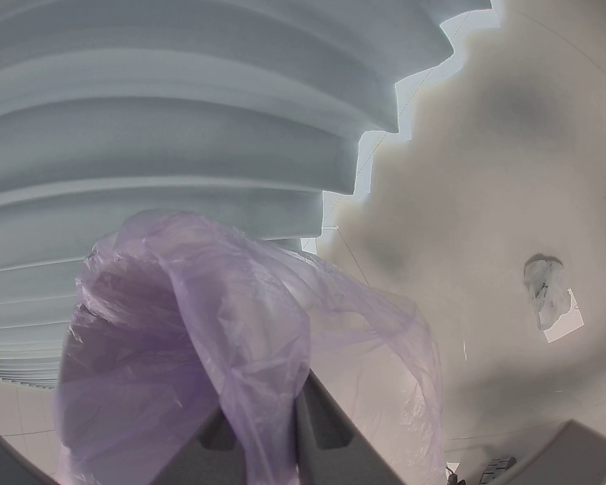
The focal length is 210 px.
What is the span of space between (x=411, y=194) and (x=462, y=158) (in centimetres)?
14.7

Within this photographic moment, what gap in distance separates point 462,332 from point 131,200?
31.80 inches

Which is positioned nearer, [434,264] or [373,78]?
[373,78]

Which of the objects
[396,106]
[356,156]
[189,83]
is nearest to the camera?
[189,83]

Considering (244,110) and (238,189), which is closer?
(244,110)

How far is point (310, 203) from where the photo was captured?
68.7 cm

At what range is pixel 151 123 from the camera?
287 millimetres

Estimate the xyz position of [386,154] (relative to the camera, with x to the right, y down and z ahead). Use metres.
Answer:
(0.229, -0.238, 0.544)

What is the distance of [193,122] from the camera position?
33.0 centimetres

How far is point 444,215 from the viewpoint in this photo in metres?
0.435

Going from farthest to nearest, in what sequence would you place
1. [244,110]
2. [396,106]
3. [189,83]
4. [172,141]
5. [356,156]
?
[356,156], [396,106], [244,110], [172,141], [189,83]

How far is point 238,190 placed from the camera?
21.41 inches

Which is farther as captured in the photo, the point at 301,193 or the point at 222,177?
the point at 301,193

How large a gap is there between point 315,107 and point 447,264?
43.8 centimetres

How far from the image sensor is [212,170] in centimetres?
36.8

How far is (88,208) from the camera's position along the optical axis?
1.090ft

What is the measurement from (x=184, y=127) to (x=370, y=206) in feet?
1.651

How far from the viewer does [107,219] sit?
0.364 metres

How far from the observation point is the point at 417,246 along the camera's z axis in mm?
494

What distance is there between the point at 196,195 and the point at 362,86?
44.6cm

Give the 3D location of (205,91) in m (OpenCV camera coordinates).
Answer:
(-0.161, -0.267, 0.305)

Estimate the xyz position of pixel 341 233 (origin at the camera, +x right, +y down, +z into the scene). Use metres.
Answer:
(0.128, -0.032, 0.710)

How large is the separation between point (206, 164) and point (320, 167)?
0.891 ft
